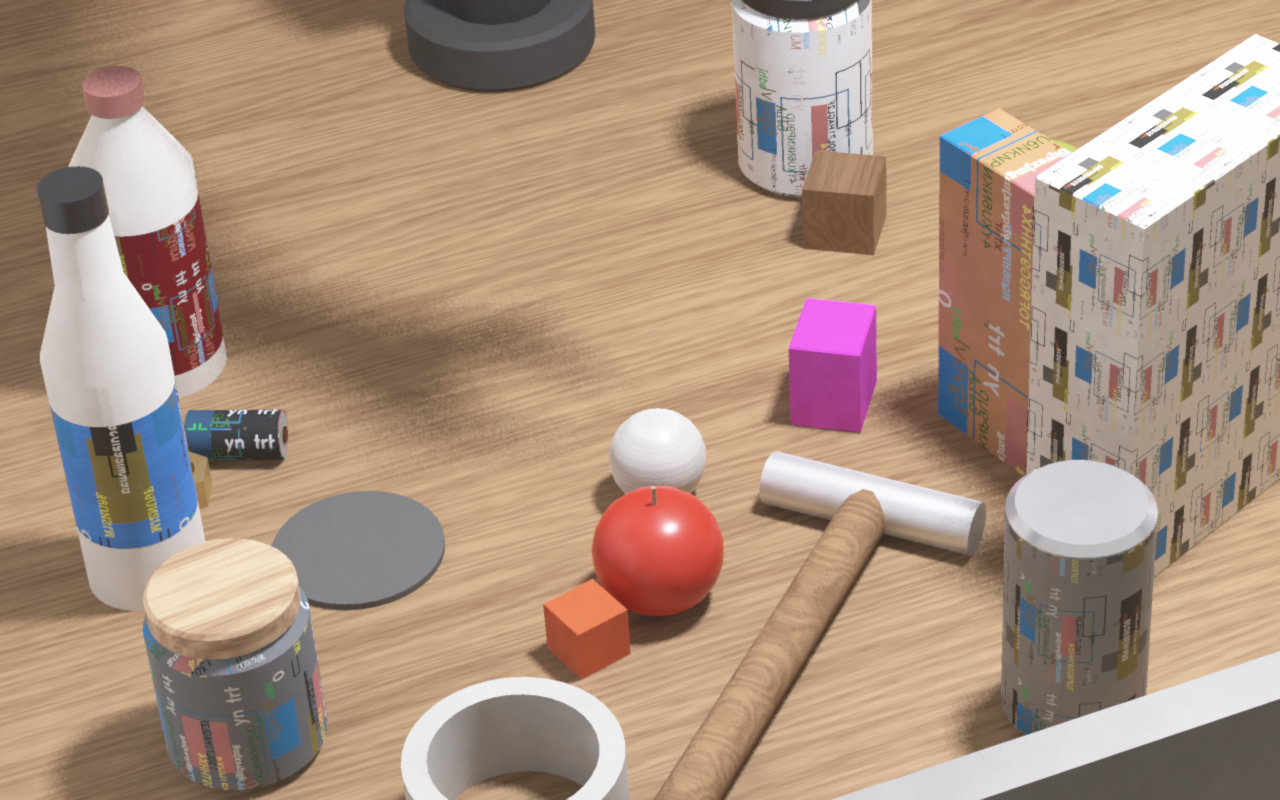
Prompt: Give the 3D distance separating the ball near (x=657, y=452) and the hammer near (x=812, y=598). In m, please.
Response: around 0.12m

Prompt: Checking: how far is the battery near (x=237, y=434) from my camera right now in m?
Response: around 1.56m

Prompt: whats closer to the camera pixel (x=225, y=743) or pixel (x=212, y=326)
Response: pixel (x=225, y=743)

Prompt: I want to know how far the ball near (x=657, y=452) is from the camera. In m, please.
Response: around 1.49m

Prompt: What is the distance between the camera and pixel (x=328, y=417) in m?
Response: around 1.60m

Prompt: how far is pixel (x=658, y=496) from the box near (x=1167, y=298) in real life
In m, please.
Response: around 0.26m

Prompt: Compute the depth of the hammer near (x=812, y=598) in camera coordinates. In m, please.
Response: around 1.43m

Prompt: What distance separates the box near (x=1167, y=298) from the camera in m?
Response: around 1.36m

